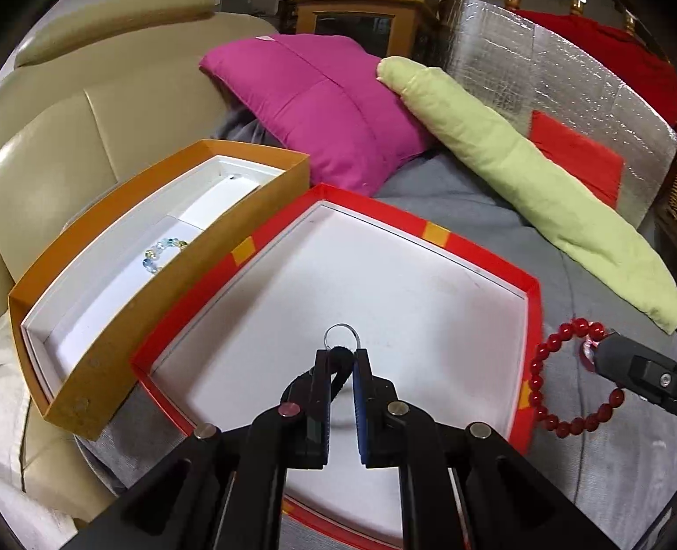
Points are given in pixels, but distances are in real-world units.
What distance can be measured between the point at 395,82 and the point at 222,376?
1.457 feet

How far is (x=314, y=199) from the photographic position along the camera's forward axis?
0.293 metres

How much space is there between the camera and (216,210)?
285mm

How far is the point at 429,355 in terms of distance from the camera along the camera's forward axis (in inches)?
7.45

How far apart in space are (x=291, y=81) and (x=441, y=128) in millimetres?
232

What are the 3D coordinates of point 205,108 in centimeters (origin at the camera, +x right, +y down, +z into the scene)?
(-22.6, -29.0, 35.8)

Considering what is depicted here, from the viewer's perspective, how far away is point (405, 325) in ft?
0.678

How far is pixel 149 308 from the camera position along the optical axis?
155mm

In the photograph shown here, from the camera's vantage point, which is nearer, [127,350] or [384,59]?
[127,350]

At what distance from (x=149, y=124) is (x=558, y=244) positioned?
0.690 m

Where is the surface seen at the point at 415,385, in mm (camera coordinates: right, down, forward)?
(55, 77, 173)

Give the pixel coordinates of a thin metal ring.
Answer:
(341, 334)

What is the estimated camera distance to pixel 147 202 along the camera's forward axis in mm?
246

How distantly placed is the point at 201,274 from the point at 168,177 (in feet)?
0.686

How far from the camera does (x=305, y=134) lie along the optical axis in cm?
31.3

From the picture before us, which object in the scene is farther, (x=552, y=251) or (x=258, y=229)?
(x=552, y=251)

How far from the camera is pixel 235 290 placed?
21.8cm

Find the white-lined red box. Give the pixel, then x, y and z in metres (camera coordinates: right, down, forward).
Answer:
(531, 294), at (0.196, 0.018, 0.224)

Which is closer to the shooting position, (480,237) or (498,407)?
(498,407)
